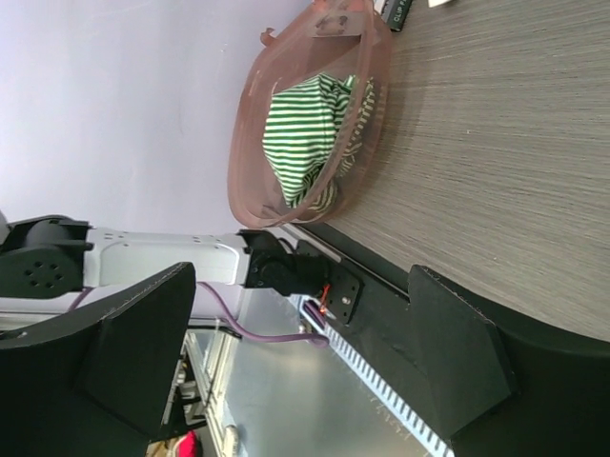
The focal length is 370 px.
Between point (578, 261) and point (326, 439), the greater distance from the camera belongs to point (326, 439).
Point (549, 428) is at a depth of 6.6 centimeters.
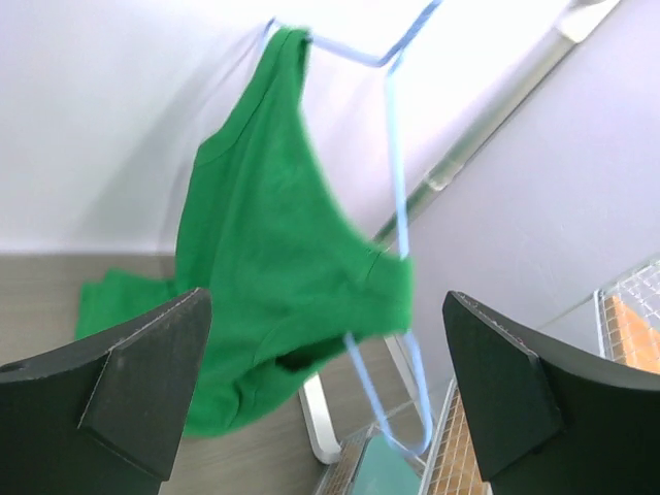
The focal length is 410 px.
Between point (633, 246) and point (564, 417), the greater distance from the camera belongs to point (633, 246).
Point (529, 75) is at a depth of 31.8 centimeters.
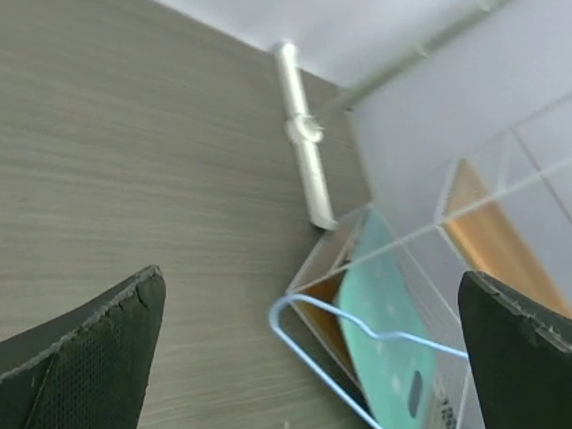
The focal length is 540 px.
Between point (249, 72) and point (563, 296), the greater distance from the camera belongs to point (249, 72).
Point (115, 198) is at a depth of 59.3 centimeters.
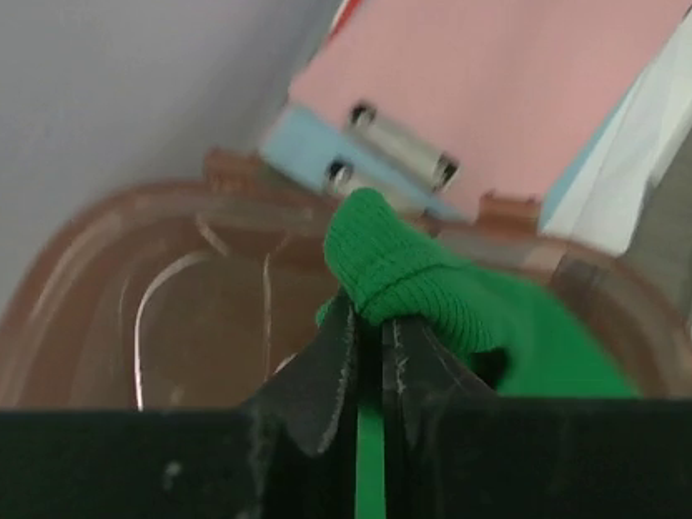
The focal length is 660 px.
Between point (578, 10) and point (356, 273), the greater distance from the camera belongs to point (578, 10).
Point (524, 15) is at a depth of 51.5 centimeters.
